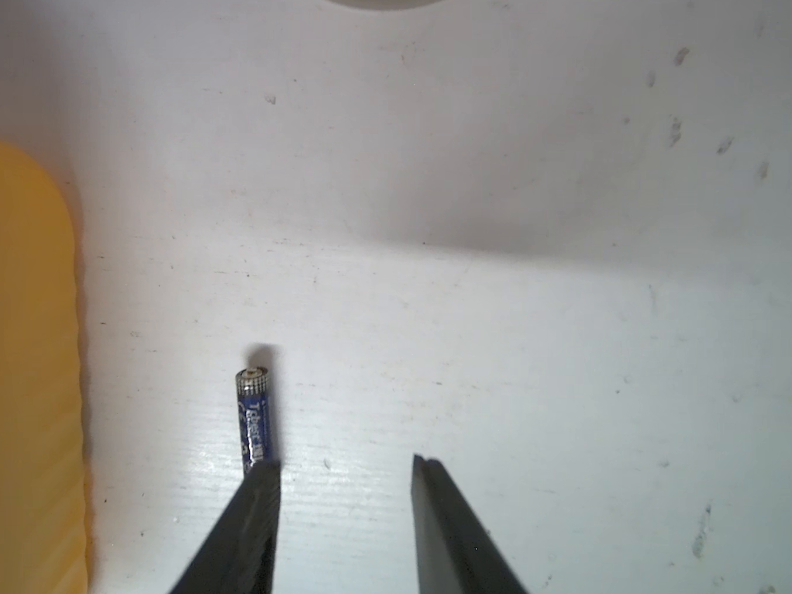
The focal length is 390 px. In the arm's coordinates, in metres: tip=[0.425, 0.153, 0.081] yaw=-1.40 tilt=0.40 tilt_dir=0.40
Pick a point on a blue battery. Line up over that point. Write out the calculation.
Blue battery: at (254, 419)
Going straight down, the gripper lands at: (358, 375)
Error right in the picture ≈ -0.040 m
Error up in the picture ≈ -0.014 m
Picture right, in the arm's axes = (cos(yaw), sin(yaw)) = (cos(-1.40), sin(-1.40)) = (0.170, -0.985)
Picture up, in the arm's axes = (-sin(yaw), cos(yaw)) = (0.985, 0.170)
Move = error right · picture right + error up · picture up = -0.040 · (0.170, -0.985) + (-0.014) · (0.985, 0.170) = (-0.021, 0.037) m
New position = tip + move = (0.425, 0.153) + (-0.021, 0.037) = (0.404, 0.190) m
Length of the move = √((-0.021)² + 0.037²) = 0.043 m
Lined up already (within 0.02 m)? 0.043 ≥ 0.02, so no
